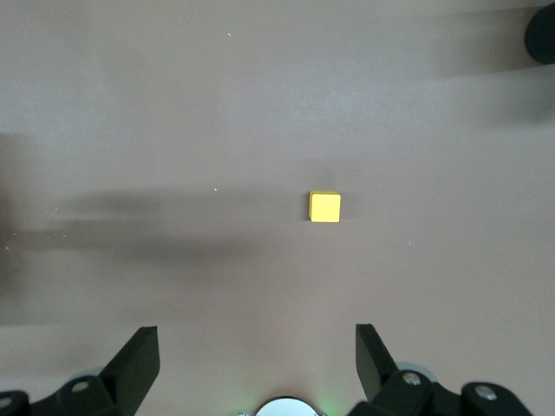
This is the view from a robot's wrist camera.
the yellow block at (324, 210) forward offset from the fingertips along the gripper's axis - 43.4 cm
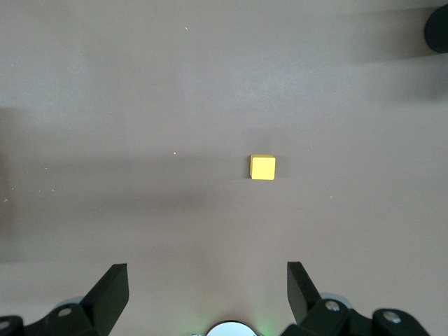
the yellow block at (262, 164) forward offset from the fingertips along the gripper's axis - 43.3 cm
